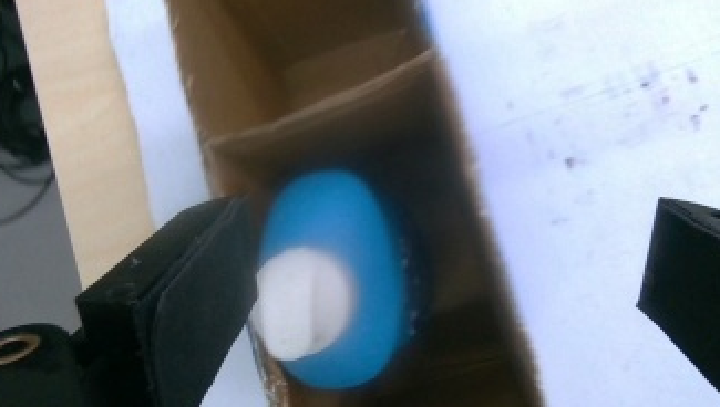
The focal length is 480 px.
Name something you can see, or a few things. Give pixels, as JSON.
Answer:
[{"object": "bottle", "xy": [335, 275]}]

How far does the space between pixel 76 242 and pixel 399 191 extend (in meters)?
0.268

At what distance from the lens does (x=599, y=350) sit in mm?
308

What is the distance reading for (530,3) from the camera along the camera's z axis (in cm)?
33.6

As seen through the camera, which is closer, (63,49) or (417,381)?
(417,381)

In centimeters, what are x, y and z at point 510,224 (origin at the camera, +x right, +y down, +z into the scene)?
(10.4, 1.5, 32.5)

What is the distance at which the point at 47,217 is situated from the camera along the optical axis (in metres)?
1.186

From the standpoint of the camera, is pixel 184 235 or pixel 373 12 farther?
pixel 373 12

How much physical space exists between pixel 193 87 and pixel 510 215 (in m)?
0.221

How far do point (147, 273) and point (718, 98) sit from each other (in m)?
0.372

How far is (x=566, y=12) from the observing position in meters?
0.331

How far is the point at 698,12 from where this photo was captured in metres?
0.314

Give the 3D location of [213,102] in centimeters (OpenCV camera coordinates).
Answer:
(-6.2, -4.3, 21.1)

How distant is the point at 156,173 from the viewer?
15.17 inches

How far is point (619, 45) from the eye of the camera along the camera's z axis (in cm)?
32.2

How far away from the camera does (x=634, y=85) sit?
318 mm

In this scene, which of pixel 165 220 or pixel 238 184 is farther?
pixel 165 220

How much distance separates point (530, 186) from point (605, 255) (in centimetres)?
6.8
